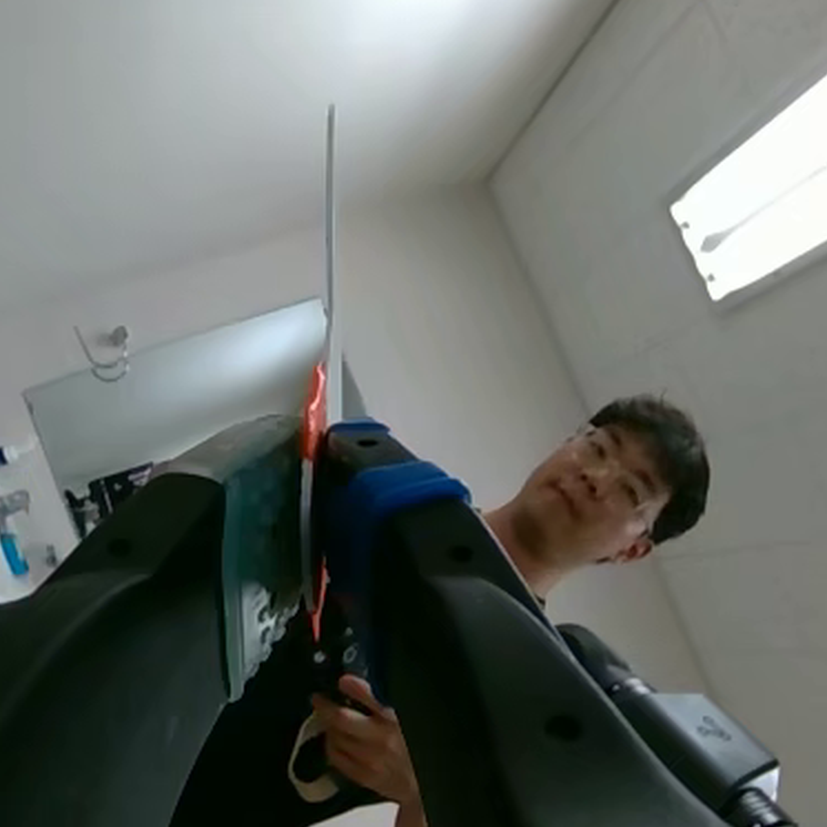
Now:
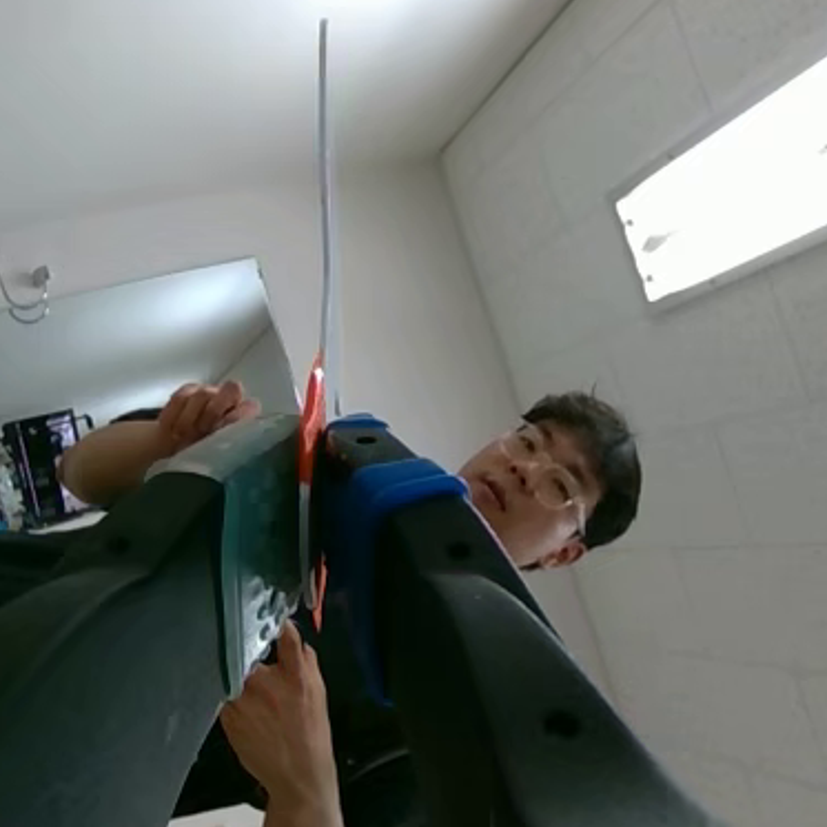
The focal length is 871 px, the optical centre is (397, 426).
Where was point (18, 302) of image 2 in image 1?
[100, 362]
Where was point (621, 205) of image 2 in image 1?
[676, 208]
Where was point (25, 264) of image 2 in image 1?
[103, 326]
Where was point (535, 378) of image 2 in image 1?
[604, 388]
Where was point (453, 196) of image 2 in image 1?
[506, 217]
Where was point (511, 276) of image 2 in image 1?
[571, 289]
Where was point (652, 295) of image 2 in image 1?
[716, 294]
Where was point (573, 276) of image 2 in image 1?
[634, 282]
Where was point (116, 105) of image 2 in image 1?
[180, 166]
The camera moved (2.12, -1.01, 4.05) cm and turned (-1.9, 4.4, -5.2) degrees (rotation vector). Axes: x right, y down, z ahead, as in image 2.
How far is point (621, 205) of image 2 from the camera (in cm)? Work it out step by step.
In image 1: (676, 208)
Lens distortion: small
With the camera's turn undone = (676, 208) rotated by (1.9, -4.4, 5.2) degrees = (625, 205)
Shift in x = 625 - 621 = 4 px, too small to triangulate
Depth by eye: about 183.6 cm
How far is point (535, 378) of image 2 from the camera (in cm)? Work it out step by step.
In image 1: (604, 388)
Lens distortion: small
With the camera's turn undone = (604, 388) rotated by (1.9, -4.4, 5.2) degrees = (539, 376)
Shift in x = 539 - 535 = 4 px, too small to triangulate
Depth by eye: about 236.1 cm
